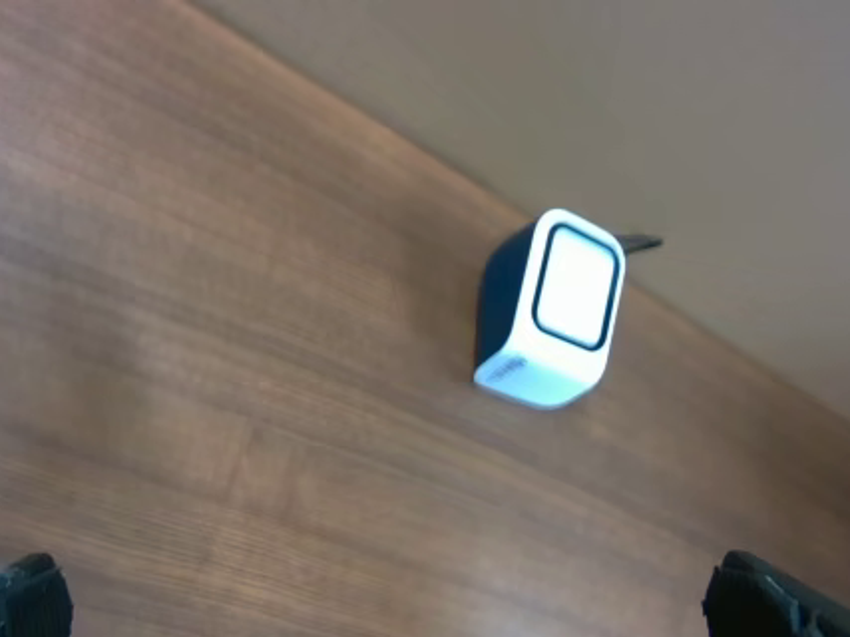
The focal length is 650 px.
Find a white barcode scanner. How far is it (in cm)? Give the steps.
Position in the image: (556, 269)
Edges: (510, 399), (587, 222)
Size in the image = sqrt((587 - 510)**2 + (399 - 222)**2) = 193 px
True size ~ 14.1 cm
Distance from the camera = focal length * true size / size in the image = 650 * 14.1 / 193 = 47.5 cm
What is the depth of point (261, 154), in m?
0.458
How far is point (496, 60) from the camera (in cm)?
46.9
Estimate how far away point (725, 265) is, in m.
0.596
